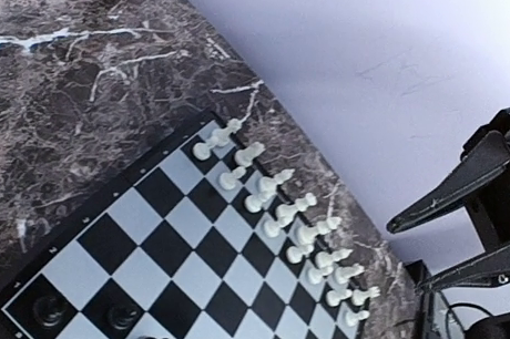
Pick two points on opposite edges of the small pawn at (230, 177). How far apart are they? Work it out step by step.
True size ~ 2.6 cm
Endpoints: (221, 187), (242, 166)
Size in the image = sqrt((242 - 221)**2 + (187 - 166)**2) = 30 px
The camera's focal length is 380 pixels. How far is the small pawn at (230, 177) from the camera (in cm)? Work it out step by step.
Depth = focal length * true size / size in the image = 380 * 2.6 / 30 = 32.9 cm
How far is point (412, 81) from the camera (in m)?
0.47
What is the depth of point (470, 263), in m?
0.16
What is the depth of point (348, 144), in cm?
56.2
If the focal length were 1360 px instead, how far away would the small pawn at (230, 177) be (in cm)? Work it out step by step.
Depth = focal length * true size / size in the image = 1360 * 2.6 / 30 = 117.9 cm
